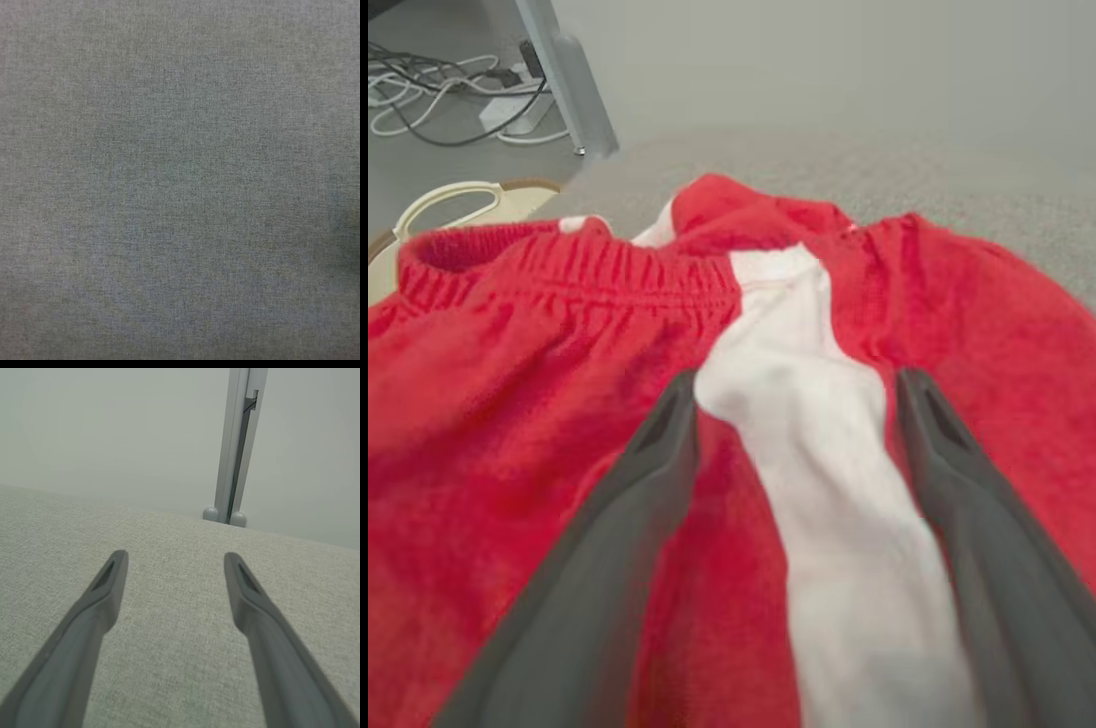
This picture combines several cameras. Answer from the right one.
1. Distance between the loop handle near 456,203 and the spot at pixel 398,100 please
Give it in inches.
It's about 28.5 in.
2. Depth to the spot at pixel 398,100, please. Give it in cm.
I'd estimate 111.6 cm.
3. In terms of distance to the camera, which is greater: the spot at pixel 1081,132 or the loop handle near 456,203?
The loop handle near 456,203.
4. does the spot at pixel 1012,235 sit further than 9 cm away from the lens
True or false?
True.
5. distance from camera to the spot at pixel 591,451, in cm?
The camera is 10.9 cm from the spot at pixel 591,451.
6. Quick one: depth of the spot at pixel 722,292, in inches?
Approximately 4.5 in.
